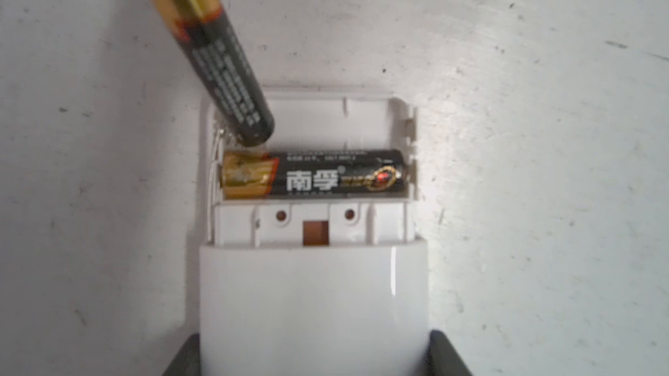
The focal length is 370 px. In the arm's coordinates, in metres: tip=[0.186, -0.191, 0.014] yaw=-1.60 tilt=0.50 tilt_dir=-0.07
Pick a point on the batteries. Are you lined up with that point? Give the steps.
Batteries: pixel (312, 175)
Going straight down, the gripper lands at: (302, 358)
Error right in the image ≈ 0.002 m
Error up in the image ≈ 0.043 m
Image right, in the arm's axes = (cos(yaw), sin(yaw)) = (cos(-1.60), sin(-1.60)) = (-0.029, -1.000)
Image up, in the arm's axes = (-sin(yaw), cos(yaw)) = (1.000, -0.029)
Move = error right · image right + error up · image up = 0.002 · (-0.029, -1.000) + 0.043 · (1.000, -0.029) = (0.043, -0.003) m
Target = tip + move = (0.186, -0.191) + (0.043, -0.003) = (0.229, -0.194) m
Distance to move = √(0.043² + (-0.003)²) = 0.043 m
Lined up (within 0.02 m)? 0.043 ≥ 0.02, so no
